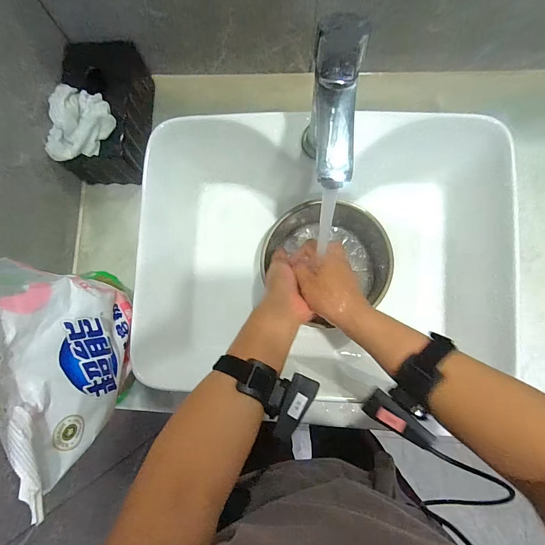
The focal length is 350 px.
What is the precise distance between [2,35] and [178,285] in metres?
0.386

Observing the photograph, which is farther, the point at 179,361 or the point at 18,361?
the point at 179,361

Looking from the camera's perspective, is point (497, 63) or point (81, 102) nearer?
point (81, 102)

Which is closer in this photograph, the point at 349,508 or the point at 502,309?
the point at 349,508

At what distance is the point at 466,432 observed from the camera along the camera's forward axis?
288mm

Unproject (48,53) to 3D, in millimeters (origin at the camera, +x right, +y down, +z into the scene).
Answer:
(-339, -325, 540)

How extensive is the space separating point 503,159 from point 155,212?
0.463 m

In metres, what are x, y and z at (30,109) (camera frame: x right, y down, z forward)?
(-0.348, -0.229, 0.502)

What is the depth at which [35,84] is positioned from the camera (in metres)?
0.515

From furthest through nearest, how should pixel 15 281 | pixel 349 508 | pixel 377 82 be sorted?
1. pixel 377 82
2. pixel 15 281
3. pixel 349 508

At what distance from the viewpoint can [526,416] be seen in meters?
0.266

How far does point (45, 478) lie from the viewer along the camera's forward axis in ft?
1.019

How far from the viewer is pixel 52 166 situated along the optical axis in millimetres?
549

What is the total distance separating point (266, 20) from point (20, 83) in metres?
0.362

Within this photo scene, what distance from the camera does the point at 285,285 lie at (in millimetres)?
409

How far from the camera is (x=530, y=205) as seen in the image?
0.585m

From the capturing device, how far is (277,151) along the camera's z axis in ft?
1.572

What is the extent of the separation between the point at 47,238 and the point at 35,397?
0.994 feet

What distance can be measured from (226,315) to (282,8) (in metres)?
0.467

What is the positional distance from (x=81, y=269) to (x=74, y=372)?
11.18 inches

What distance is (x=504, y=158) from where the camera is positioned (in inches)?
18.47

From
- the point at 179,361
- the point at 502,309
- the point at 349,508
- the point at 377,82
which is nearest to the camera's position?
the point at 349,508

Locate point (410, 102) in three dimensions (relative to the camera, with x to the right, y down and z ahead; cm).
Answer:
(23.7, -28.9, 64.5)
